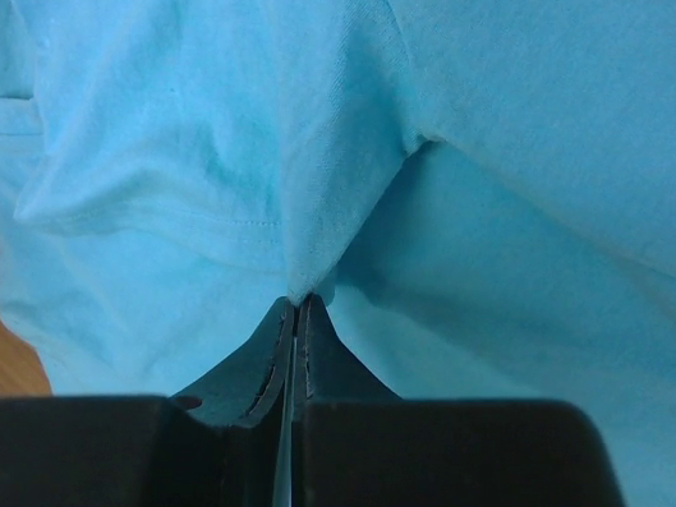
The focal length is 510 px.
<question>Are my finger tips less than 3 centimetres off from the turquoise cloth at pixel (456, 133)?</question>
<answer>no</answer>
